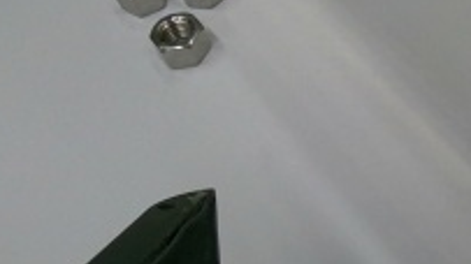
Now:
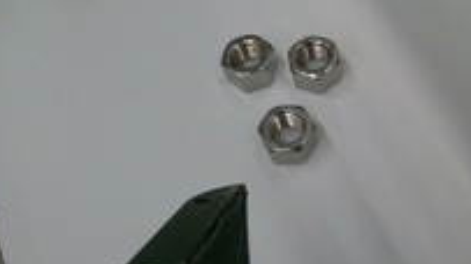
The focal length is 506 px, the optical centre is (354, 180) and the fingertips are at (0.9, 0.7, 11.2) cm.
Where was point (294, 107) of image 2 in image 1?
[182, 14]
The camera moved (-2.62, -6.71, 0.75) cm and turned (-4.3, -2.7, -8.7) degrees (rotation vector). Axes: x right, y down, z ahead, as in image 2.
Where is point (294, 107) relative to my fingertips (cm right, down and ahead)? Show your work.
In image 1: (182, 14)
Lens distortion: small
Without the rotation = (182, 14) rotated by (4.3, 2.7, 8.7) degrees = (234, -49)
Parallax in y = -49 - 107 = -156 px
Pixels from centre = -49 - 180 = -229 px
Depth = (focal length * move down - pixels from centre * move ahead) / parallax = (506 * (-6.71) - (-229) * 0.75) / (-156) = (-3395.26 - (-171.75)) / (-156) = -3223.51 / (-156) = 20.7 cm
Right of the camera = (x - centre x) * depth / focal length = (294 - 354) * 20.7 / 506 = -2.5 cm
Down from the camera = (y - centre y) * depth / focal length = (107 - 180) * 20.7 / 506 = -3.0 cm
Offset = (right, down, depth) - fingertips = (-2.5, -3.0, 20.7) - (0.9, 0.7, 11.2) = (-3.4, -3.7, 9.5) cm
Between the fingers? no
